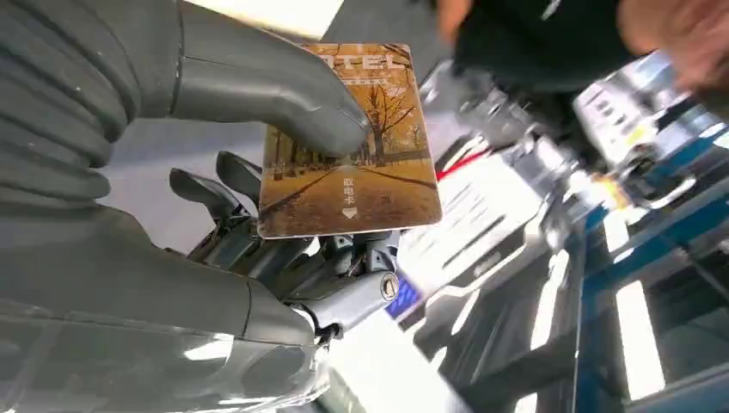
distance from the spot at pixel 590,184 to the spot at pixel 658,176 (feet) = 1
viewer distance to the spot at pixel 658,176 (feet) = 6
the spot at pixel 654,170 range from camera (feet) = 6
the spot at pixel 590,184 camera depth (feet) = 6
